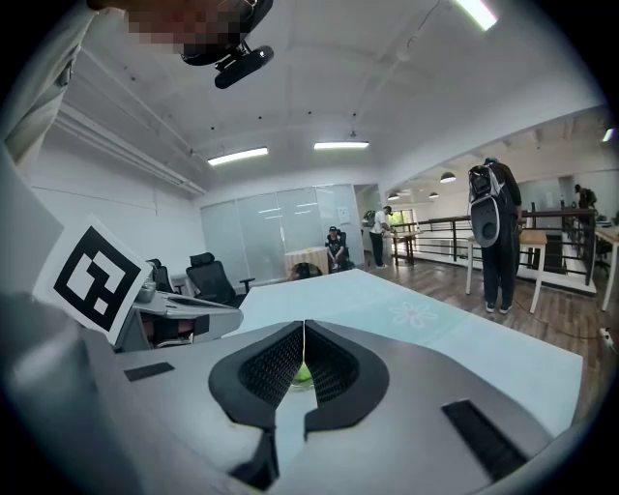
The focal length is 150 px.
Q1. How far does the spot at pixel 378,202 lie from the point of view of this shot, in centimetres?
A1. 398.0

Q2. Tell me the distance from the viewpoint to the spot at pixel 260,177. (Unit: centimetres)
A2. 343.4

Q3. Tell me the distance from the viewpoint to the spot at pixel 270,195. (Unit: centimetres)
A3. 349.8

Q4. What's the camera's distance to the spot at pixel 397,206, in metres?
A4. 4.978

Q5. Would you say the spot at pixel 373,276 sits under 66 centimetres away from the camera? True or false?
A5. false

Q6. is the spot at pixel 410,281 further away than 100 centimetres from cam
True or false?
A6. true

